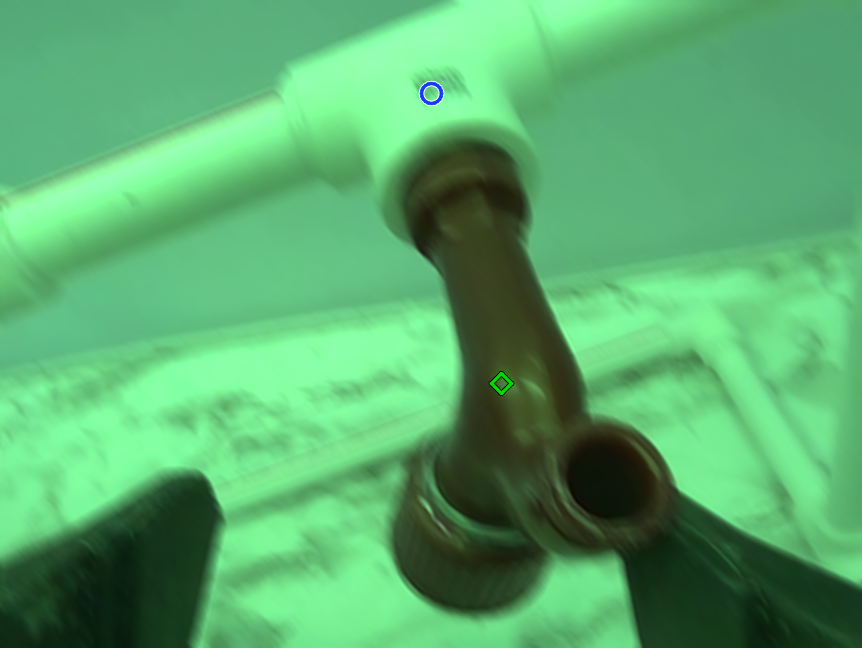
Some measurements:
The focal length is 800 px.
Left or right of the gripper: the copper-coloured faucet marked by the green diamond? right
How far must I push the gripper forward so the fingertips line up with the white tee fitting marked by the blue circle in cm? 7.9
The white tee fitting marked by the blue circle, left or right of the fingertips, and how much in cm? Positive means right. +0.4
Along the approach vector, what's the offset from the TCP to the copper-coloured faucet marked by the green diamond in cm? 0.8
